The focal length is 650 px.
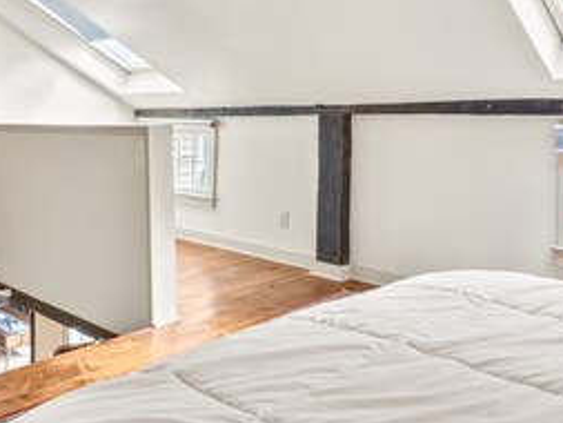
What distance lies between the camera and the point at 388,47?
3.49 m

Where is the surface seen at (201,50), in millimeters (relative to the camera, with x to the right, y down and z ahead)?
(-561, -1117, 4301)

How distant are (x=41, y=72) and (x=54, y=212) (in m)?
2.23

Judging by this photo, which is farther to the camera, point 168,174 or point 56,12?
point 56,12

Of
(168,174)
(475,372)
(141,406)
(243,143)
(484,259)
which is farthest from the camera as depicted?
(243,143)

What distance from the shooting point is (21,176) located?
3.73 meters

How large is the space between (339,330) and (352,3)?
7.83 feet

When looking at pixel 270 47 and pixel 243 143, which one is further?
pixel 243 143

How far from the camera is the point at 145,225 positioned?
307cm

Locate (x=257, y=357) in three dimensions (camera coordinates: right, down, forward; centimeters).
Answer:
(-5, 23, 110)

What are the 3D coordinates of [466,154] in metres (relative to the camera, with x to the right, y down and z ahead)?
(1.00, -0.34, 3.74)

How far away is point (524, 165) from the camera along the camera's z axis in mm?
3524

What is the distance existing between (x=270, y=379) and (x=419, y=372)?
236 millimetres

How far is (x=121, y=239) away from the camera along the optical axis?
3.22 metres

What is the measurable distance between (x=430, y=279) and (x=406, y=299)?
23cm

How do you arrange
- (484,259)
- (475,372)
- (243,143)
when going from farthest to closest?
1. (243,143)
2. (484,259)
3. (475,372)

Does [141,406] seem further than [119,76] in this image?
No

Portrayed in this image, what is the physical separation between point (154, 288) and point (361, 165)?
1694mm

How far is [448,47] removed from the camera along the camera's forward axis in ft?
10.8

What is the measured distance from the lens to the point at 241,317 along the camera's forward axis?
11.3ft

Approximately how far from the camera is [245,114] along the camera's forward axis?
4806 mm

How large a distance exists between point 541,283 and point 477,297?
217mm

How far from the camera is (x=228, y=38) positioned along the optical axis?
13.2 feet
